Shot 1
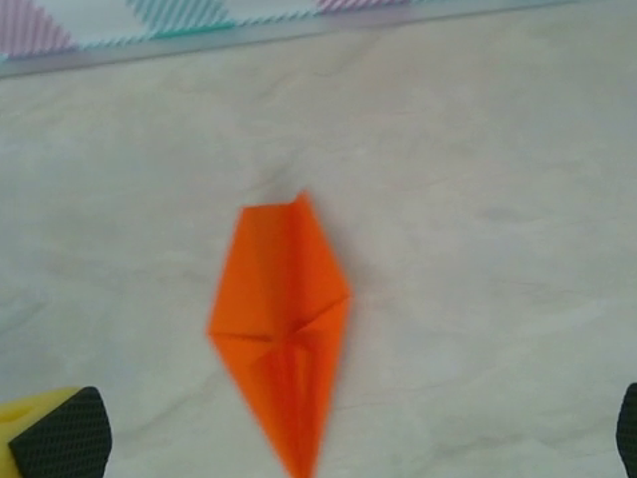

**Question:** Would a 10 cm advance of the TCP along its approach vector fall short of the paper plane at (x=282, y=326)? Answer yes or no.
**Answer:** Yes

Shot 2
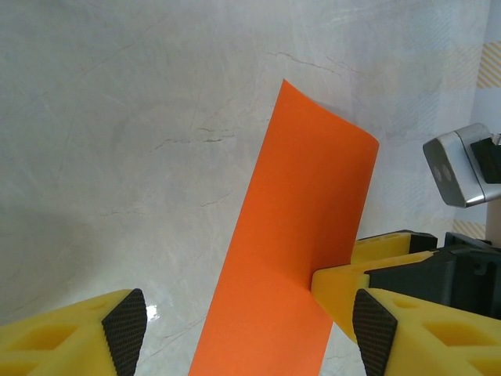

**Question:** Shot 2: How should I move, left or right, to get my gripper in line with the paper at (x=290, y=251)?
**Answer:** Right

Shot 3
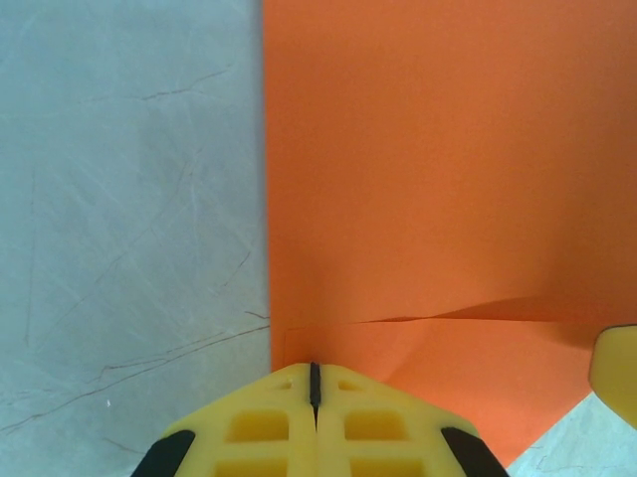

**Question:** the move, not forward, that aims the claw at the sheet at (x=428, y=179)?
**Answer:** Right 2.6 cm, up 4.5 cm

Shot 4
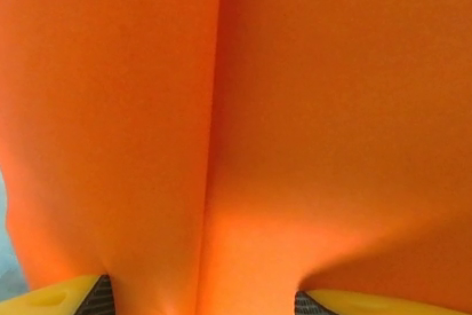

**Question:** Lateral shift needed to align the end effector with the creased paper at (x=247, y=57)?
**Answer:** Right 0.4 cm

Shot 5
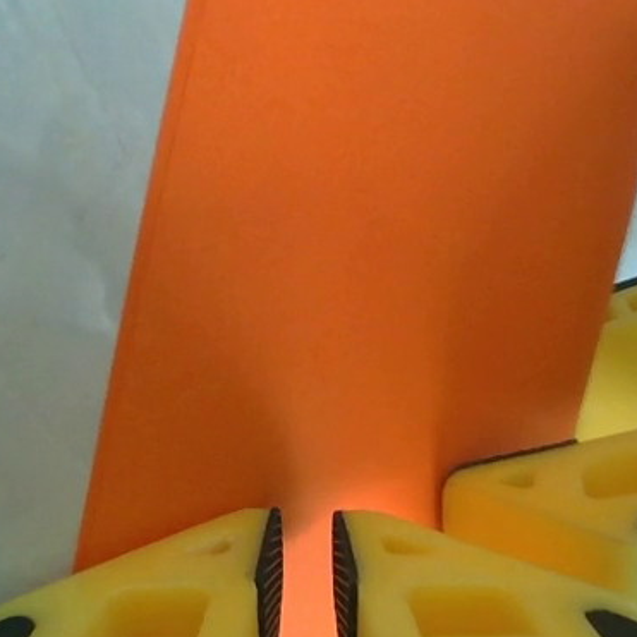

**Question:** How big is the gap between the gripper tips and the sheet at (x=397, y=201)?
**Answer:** 4.9 cm

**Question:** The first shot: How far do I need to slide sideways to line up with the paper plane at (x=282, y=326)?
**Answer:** Left 5.4 cm

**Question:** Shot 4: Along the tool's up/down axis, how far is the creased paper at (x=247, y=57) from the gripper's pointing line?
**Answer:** Up 5.5 cm

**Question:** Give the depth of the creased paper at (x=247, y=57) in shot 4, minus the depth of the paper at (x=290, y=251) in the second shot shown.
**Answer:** -12.2 cm

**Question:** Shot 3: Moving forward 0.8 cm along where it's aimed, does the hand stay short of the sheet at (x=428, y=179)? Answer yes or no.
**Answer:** Yes

